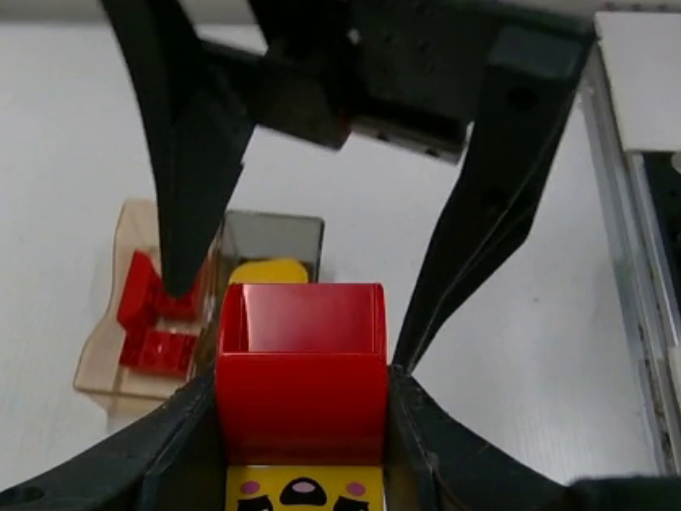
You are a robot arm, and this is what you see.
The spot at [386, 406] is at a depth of 12 cm.
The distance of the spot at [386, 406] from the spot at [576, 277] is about 49 cm.
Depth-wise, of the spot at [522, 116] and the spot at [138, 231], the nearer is the spot at [522, 116].
